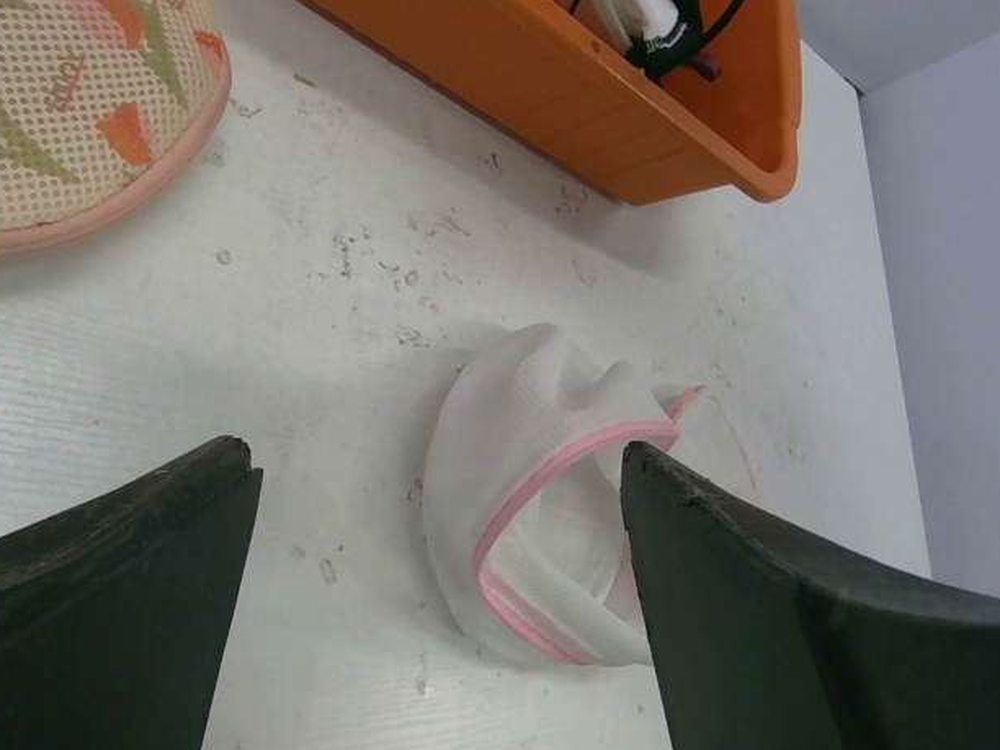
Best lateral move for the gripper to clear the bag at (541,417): left.
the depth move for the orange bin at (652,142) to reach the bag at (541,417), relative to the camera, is closer
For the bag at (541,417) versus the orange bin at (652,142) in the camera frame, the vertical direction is down.
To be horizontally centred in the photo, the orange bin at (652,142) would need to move left.
